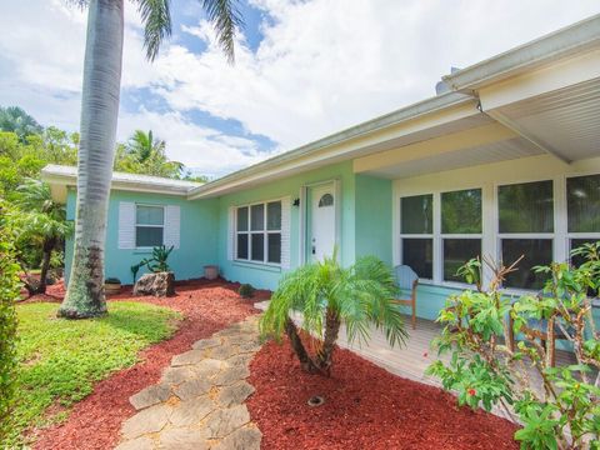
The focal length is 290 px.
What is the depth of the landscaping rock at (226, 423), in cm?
247.9
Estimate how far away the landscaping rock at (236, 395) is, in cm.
289.1
